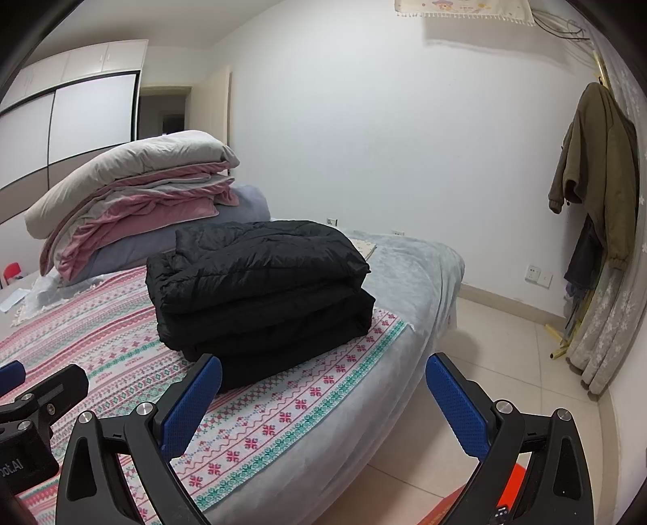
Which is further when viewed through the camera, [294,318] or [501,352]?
[501,352]

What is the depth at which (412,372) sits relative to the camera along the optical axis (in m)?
0.42

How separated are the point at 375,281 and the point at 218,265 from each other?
15.28 inches

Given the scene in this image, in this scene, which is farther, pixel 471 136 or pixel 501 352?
pixel 471 136

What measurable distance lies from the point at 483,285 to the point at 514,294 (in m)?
0.21

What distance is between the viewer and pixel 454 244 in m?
1.34

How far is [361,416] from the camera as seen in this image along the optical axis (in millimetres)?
291

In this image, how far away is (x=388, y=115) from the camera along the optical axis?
4.247 feet

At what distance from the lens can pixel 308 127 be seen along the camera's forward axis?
1673 mm

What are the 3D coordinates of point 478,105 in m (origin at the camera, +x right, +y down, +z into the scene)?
(0.867, -0.985, 0.939)

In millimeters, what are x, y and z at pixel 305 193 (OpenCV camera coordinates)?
(-149, -691, 1911)

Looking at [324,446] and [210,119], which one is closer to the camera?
[324,446]

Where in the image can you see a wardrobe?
(81,120)

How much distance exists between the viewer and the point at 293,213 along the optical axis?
205.4 cm

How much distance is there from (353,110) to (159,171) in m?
1.34

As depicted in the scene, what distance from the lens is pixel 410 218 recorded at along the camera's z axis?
1.47 meters

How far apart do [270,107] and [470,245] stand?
1966 mm

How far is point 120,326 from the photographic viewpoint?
15.22 inches

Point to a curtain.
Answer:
(610,315)
